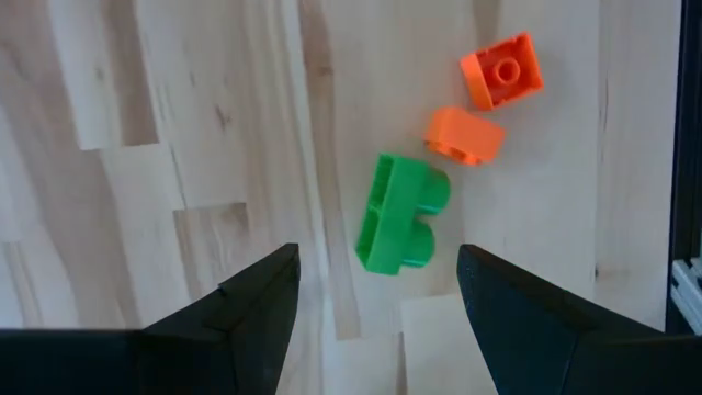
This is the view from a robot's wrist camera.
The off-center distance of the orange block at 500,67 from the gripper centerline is 7.0 cm right.
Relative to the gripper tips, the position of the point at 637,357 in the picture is lower.
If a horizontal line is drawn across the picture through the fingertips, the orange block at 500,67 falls above it.
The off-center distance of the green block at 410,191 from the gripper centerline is 1.9 cm right.
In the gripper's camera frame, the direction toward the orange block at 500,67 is up.
